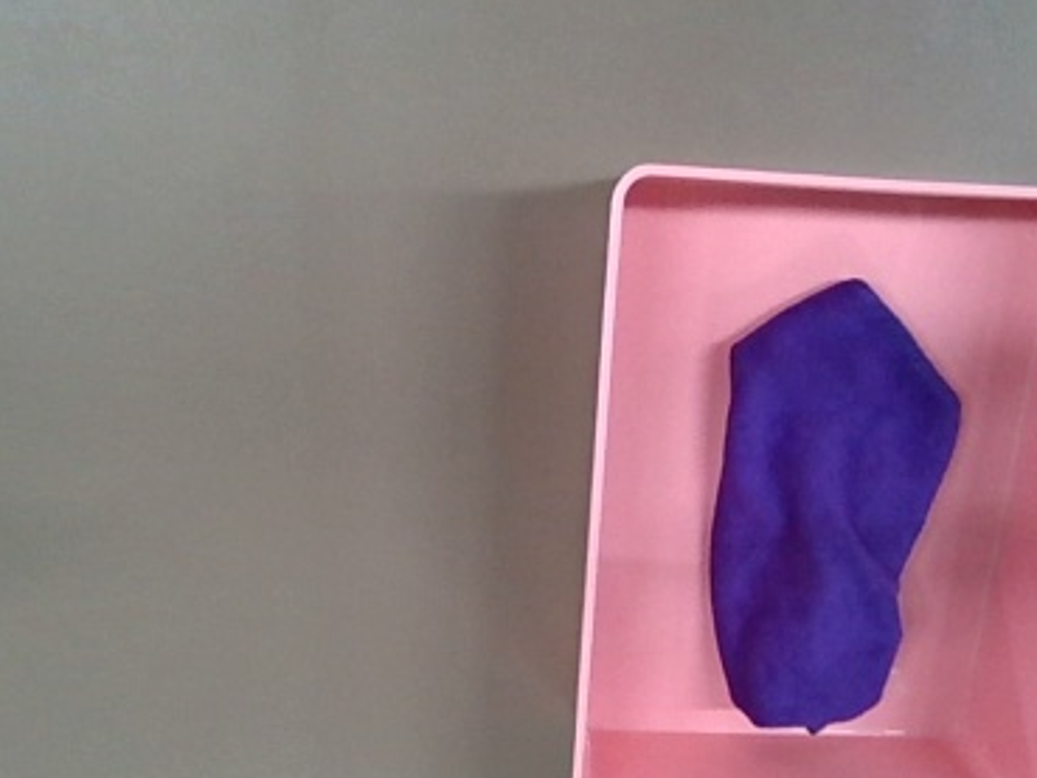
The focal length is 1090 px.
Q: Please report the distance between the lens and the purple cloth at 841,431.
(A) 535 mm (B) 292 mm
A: (A)
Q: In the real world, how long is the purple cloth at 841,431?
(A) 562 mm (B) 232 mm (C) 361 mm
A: (B)
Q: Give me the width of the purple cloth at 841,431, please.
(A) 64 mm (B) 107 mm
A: (B)
